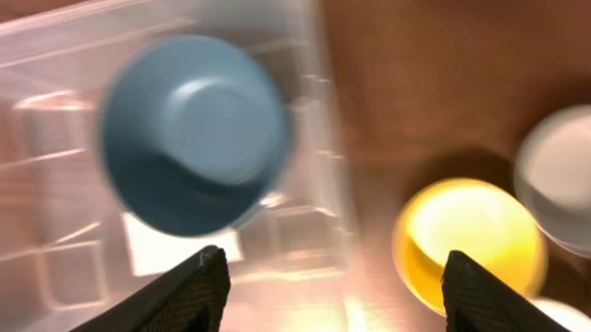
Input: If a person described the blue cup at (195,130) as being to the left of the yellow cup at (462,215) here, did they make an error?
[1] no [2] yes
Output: 1
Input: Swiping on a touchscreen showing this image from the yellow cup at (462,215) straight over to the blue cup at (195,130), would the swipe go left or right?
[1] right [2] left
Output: 2
